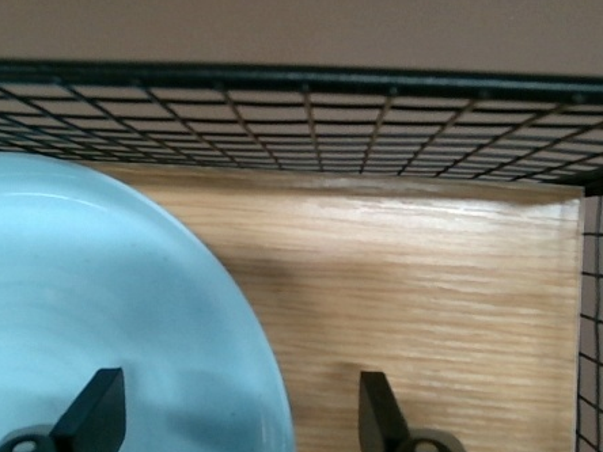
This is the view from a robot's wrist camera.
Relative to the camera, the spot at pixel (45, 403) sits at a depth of seventeen centimetres.
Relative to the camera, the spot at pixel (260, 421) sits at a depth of sixteen centimetres.
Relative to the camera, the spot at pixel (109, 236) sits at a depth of sixteen centimetres.
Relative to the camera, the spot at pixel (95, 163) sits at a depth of seventeen centimetres.
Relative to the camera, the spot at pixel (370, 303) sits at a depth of seventeen centimetres.
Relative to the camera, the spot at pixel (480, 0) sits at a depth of thirty-two centimetres.
